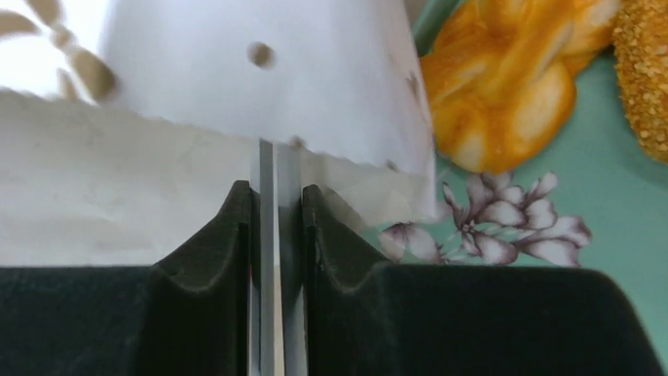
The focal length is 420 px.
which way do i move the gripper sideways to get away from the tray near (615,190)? left
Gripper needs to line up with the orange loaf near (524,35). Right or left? right
